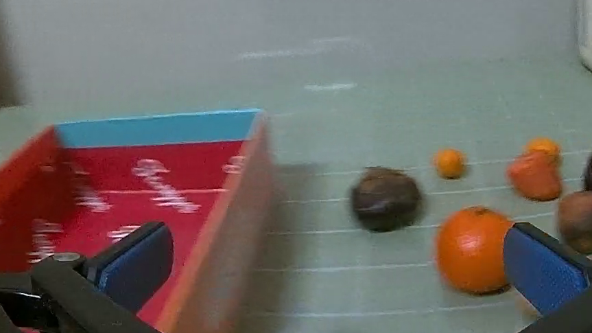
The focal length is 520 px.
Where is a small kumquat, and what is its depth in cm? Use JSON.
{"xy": [450, 163], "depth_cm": 31.6}
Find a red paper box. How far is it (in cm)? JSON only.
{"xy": [148, 199], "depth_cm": 33.1}
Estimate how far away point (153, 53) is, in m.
0.59
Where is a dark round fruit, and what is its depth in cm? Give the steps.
Location: (385, 197)
Endpoints: (349, 199), (422, 199)
Size in the image = 422 - 349 = 73 px
Real size ≈ 4.1 cm
Distance from the camera = focal length * real size / size in the image = 520 * 4.1 / 73 = 29.2 cm
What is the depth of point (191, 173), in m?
0.33
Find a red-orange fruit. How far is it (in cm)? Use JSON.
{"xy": [536, 178], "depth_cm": 28.3}
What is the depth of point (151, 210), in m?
0.32
